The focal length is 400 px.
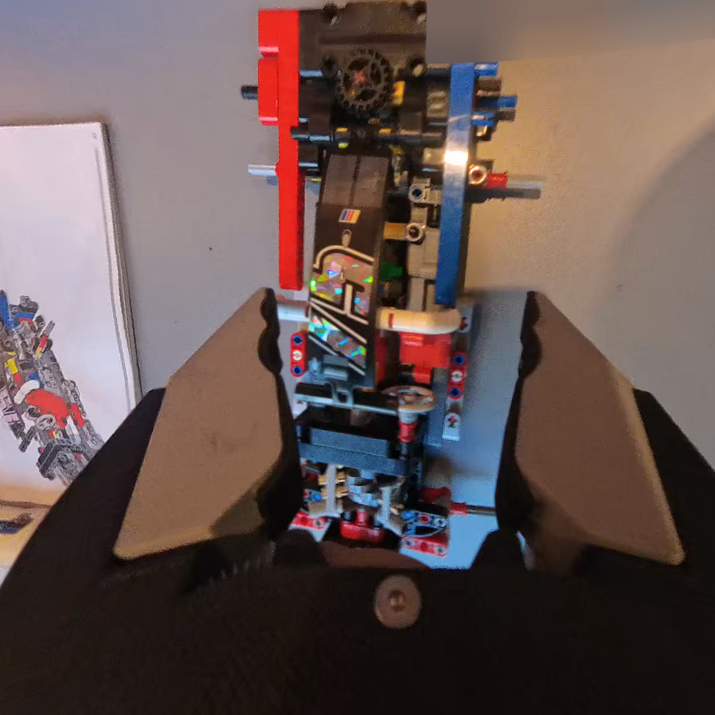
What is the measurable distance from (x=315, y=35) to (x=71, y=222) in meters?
0.186

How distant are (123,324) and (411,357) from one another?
0.185 meters

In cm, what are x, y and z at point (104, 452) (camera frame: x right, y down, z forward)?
(-4.6, 1.7, 8.1)

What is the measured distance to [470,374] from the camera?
0.657 ft

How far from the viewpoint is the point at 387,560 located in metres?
0.194

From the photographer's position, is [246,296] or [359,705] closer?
[359,705]

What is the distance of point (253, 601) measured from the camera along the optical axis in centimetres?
5.4

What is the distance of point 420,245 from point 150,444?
11.2cm

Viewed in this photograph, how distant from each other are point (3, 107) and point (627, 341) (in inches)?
14.18

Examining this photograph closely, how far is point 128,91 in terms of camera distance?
0.703 ft

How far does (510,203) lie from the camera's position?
172mm

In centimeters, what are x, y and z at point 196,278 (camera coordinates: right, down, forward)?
(-8.9, -4.6, 23.3)

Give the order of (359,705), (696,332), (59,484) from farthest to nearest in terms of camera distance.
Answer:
(59,484) → (696,332) → (359,705)

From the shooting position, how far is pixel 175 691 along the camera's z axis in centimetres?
4.8

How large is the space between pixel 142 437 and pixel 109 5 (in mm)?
245

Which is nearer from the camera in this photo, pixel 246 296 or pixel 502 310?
pixel 502 310

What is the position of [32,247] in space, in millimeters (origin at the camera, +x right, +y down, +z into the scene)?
(-191, -68, 257)

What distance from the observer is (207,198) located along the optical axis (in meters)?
0.218

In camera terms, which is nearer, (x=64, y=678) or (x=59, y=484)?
(x=64, y=678)

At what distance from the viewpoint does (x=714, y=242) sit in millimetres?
151

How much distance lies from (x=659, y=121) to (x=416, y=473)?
0.628 ft

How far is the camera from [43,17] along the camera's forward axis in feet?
0.712

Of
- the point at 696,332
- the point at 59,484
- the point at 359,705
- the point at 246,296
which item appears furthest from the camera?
the point at 59,484
